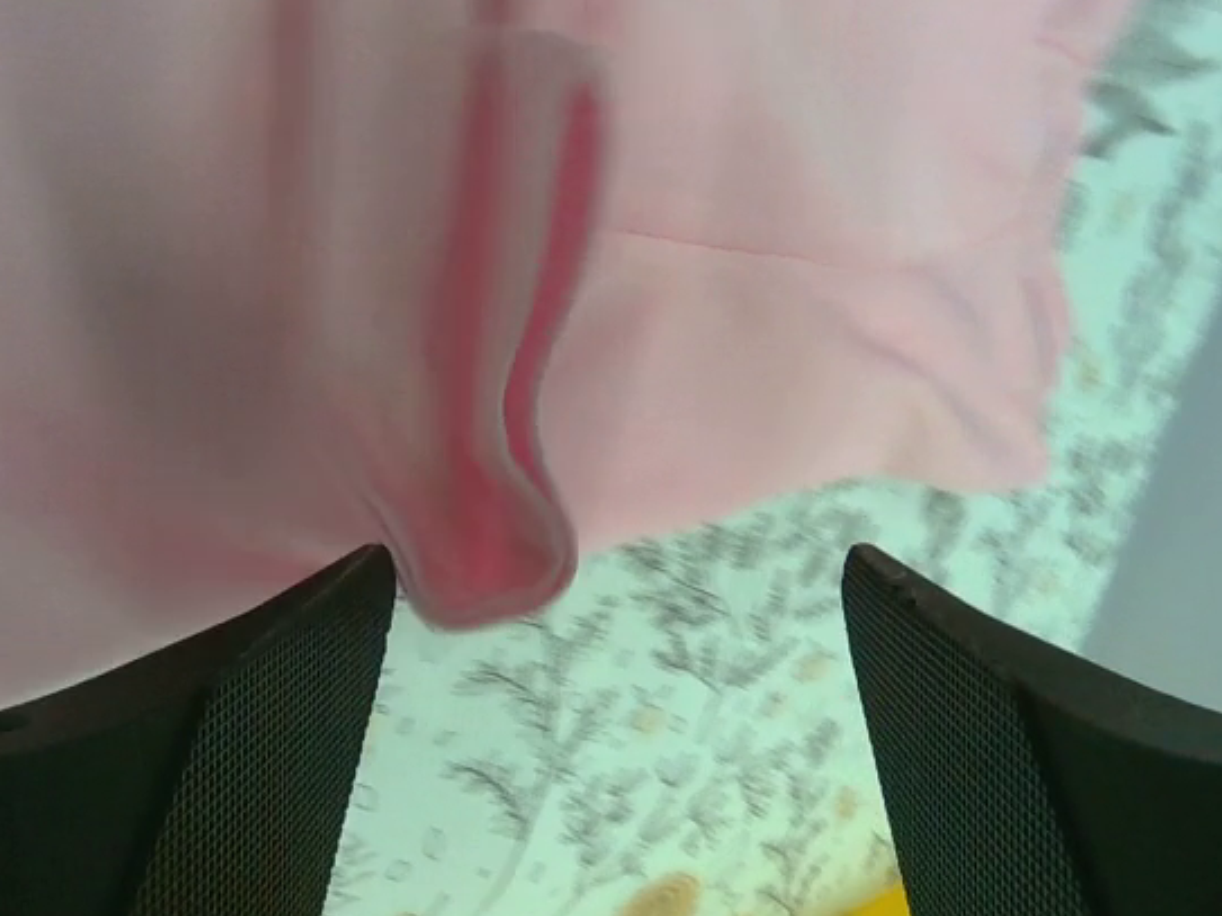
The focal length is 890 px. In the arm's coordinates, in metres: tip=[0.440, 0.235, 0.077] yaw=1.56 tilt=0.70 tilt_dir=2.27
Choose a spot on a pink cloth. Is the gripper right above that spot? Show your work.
Pink cloth: pixel (286, 280)
Spot straight below the gripper: (481, 449)
Offset right in the image ≈ -0.032 m
Offset up in the image ≈ 0.041 m
Image right, in the arm's axes = (cos(yaw), sin(yaw)) = (cos(1.56), sin(1.56)) = (0.011, 1.000)
Image up, in the arm's axes = (-sin(yaw), cos(yaw)) = (-1.000, 0.011)
Move = offset right × image right + offset up × image up = -0.032 × (0.011, 1.000) + 0.041 × (-1.000, 0.011) = (-0.041, -0.032) m
Goal = tip + move = (0.440, 0.235) + (-0.041, -0.032) = (0.399, 0.203) m
Length of the move = √((-0.041)² + (-0.032)²) = 0.052 m
Lined up (within 0.02 m)? 0.052 ≥ 0.02, so no
